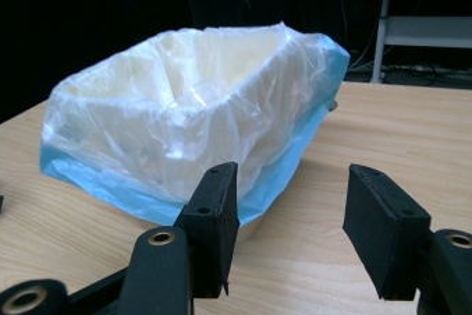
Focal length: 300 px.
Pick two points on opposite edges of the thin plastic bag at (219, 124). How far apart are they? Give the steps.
Actual size ≈ 22.7 cm
Opposite edges: (43, 124), (319, 124)
Apparent size = 319 - 43 = 276 px
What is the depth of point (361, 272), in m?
0.245
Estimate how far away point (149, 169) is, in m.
0.209
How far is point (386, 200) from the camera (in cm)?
7.8
